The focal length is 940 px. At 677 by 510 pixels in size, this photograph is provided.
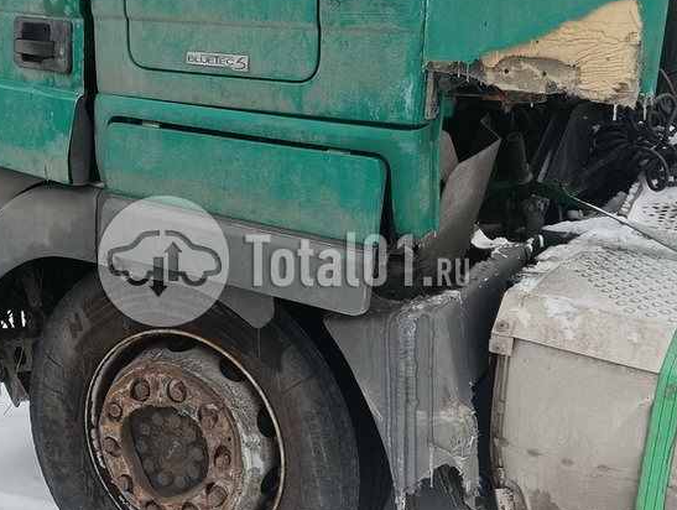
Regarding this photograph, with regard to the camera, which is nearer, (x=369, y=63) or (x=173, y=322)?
(x=369, y=63)

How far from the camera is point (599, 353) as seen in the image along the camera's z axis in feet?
7.13

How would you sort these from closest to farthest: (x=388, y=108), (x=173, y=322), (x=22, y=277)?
1. (x=388, y=108)
2. (x=173, y=322)
3. (x=22, y=277)

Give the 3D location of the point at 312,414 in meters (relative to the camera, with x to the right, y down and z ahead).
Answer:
(-0.07, 0.43, 2.51)

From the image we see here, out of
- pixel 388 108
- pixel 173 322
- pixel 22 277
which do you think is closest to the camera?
pixel 388 108

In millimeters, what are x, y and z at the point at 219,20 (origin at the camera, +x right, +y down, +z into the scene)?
(-301, -593, 2368)

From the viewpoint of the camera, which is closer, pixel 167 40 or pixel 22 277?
pixel 167 40

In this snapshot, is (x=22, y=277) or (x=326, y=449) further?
(x=22, y=277)

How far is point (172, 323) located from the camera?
8.56 feet

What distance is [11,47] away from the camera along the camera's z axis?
265 centimetres

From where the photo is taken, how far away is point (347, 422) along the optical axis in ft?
8.25

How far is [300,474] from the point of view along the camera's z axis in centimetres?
256

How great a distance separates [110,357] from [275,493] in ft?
2.06

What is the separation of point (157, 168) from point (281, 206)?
39 cm

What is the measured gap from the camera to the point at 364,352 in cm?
237

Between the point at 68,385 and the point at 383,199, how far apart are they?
124 centimetres

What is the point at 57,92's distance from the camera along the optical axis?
2585mm

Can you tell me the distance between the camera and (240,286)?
2.43m

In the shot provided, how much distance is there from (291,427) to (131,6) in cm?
120

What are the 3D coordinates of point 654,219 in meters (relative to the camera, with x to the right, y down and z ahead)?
(1.02, -0.11, 3.12)

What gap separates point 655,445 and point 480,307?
0.56 metres

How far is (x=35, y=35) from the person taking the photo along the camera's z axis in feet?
8.52

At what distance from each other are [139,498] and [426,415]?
0.97 meters
